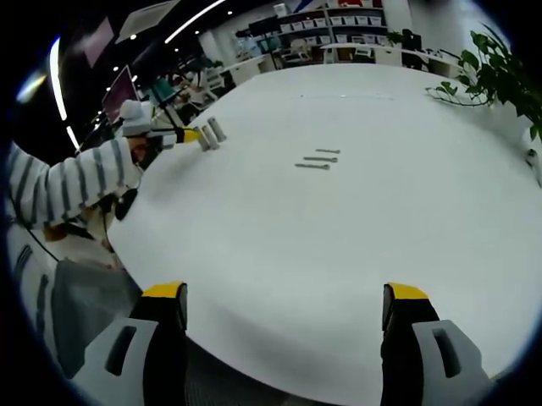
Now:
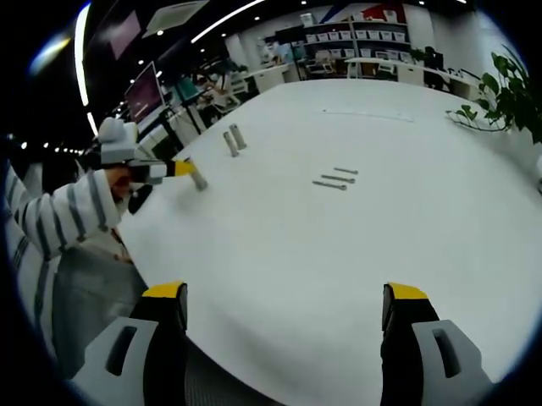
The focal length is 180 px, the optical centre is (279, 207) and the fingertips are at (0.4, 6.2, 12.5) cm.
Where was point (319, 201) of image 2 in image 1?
[302, 184]
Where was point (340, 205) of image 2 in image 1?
[323, 186]
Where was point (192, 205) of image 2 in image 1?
[178, 201]
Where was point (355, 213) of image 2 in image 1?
[340, 192]
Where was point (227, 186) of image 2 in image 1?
[210, 178]
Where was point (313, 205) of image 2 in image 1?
[297, 187]
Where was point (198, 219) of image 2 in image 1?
[185, 214]
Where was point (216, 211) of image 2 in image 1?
[201, 204]
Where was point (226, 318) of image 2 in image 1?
[227, 313]
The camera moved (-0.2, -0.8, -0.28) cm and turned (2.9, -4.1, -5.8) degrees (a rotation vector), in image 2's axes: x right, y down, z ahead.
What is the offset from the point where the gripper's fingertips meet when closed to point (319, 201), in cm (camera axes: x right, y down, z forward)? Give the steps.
Match in image 1: (302, 184)
Lens distortion: small
Without the rotation = (302, 184) rotated by (-2.9, 4.1, 5.8) degrees = (317, 196)
Shift in y = 196 - 201 = -5 px, too small to triangulate
Estimated depth ≈ 24.3 cm
Right of the camera = (x - centre x) · depth / focal length = (319 - 279) · 24.3 / 180 = 5.4 cm
Down from the camera = (y - centre y) · depth / focal length = (201 - 207) · 24.3 / 180 = -0.8 cm
From the fingertips = (right, down, depth) - fingertips = (5.4, -0.8, 24.3) - (0.4, 6.2, 12.5) = (5.0, -7.0, 11.8) cm
Is that point where the fingertips would close? no
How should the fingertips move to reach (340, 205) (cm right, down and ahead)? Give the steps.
Match in image 1: (323, 186)
Lens distortion: small
Without the rotation = (323, 186) rotated by (-2.9, 4.1, 5.8) degrees = (338, 200)
Shift in y = 200 - 205 = -5 px, too small to triangulate
Estimated depth ≈ 22.9 cm
Right of the camera ≈ 8.0 cm
Down from the camera ≈ -0.3 cm
From the fingertips = (right, down, depth) - fingertips = (8.0, -0.3, 22.9) - (0.4, 6.2, 12.5) = (7.6, -6.5, 10.4) cm
Is that point where the fingertips would close? no
